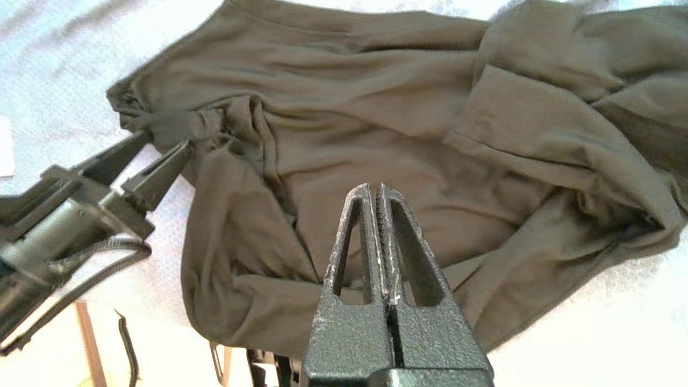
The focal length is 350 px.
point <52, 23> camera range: 15.3 inches
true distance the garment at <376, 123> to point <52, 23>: 15.5 inches
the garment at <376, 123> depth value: 11.5 inches
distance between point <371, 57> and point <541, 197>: 6.9 inches
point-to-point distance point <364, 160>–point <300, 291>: 5.8 inches
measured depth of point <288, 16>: 12.2 inches
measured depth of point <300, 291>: 13.8 inches
